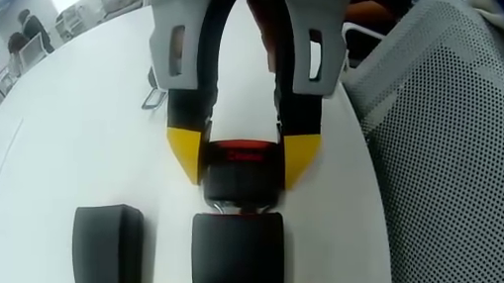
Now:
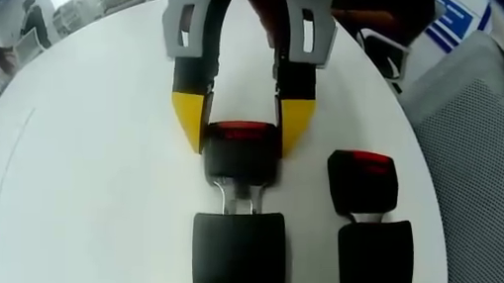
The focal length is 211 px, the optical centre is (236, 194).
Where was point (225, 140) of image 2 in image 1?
moved
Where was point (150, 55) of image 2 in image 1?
[102, 70]
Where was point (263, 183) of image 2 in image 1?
moved
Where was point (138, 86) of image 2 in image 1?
[86, 100]
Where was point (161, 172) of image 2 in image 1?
[83, 173]
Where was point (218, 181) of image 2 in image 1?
moved
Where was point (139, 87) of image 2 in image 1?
[86, 101]
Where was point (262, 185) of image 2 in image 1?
moved
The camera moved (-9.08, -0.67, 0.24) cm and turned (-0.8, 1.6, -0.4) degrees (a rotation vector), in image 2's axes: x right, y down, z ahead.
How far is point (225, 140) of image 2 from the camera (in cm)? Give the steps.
Same point in image 1: it moved, so can't triangulate
Depth ≈ 13.9 cm
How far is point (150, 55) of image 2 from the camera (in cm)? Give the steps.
Same point in image 1: (102, 70)
Lens distortion: too large to triangulate
Depth ≈ 21.7 cm
